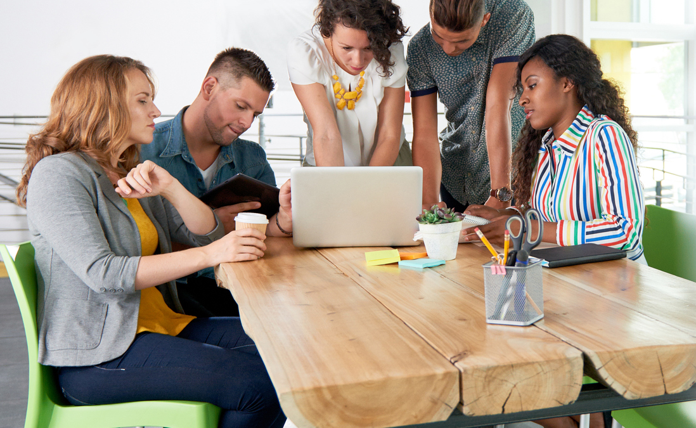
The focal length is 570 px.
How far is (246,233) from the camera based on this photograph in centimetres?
131

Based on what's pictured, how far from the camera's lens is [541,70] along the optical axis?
163 centimetres

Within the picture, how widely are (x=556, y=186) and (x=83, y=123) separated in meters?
1.24

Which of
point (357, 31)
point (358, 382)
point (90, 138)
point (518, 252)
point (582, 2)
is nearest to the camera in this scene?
point (358, 382)

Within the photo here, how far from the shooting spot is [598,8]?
15.3ft

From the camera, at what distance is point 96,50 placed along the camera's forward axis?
4.50 m

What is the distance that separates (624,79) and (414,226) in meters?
4.13

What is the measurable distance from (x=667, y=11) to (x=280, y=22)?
3225 mm

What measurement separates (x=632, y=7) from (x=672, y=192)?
1607mm

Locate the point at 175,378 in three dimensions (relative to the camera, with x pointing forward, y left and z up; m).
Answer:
(1.14, 0.35, -0.33)

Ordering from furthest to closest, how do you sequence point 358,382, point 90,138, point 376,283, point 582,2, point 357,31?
point 582,2, point 357,31, point 90,138, point 376,283, point 358,382

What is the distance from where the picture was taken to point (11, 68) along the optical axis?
436 cm

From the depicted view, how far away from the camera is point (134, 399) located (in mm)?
1156

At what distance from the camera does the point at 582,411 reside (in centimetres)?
73

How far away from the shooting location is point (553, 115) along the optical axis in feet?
5.35

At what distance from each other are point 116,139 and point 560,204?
1166 mm

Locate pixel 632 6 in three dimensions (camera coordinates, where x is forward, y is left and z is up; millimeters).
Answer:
(4688, -2340, 1706)

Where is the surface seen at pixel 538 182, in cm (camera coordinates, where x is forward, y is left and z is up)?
(172, -57, 9)

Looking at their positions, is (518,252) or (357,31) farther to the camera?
(357,31)

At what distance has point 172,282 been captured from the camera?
1.52m

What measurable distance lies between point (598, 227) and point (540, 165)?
0.41m

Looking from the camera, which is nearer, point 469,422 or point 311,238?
point 469,422

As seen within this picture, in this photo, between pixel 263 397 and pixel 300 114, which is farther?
pixel 300 114
